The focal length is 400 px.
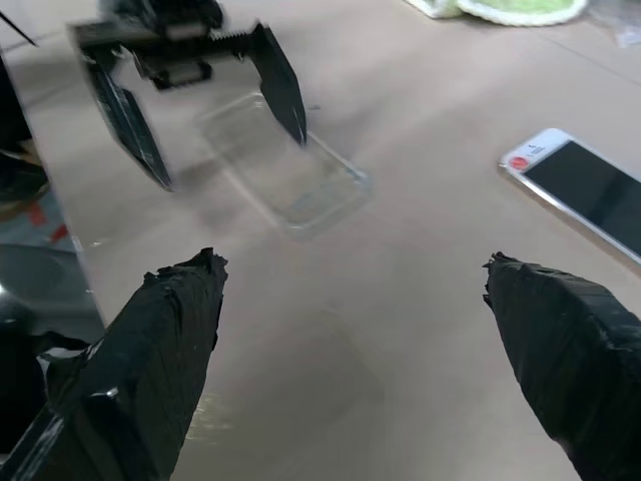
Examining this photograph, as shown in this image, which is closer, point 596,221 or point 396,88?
point 596,221

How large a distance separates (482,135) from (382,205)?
9.0 cm

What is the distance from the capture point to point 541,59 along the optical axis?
305 millimetres

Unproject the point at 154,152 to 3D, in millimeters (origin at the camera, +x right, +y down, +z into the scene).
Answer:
(-81, -44, 199)

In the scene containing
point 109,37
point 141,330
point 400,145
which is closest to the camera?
point 141,330

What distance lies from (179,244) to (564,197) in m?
0.21

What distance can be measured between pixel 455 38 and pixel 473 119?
0.366ft

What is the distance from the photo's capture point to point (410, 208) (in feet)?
0.71

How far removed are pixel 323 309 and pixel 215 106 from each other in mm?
171

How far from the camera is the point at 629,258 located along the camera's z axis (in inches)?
7.59

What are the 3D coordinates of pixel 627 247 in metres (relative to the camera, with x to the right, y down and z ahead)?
(0.157, 0.003, 0.196)

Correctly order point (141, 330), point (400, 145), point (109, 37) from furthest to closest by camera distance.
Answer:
1. point (400, 145)
2. point (109, 37)
3. point (141, 330)

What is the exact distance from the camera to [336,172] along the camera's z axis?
0.778 feet

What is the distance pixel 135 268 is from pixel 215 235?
4.4 cm

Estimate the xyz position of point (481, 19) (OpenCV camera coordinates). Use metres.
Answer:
(0.146, -0.194, 0.344)

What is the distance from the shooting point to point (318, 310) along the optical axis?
18.5 cm

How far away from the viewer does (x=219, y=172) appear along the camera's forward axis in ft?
0.79

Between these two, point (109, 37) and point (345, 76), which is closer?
point (109, 37)

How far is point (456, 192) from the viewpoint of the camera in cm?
22.4

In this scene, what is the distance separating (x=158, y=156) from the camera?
0.659 feet

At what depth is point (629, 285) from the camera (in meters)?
0.19

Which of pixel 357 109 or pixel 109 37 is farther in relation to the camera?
pixel 357 109

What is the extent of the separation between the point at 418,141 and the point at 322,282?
4.62 inches
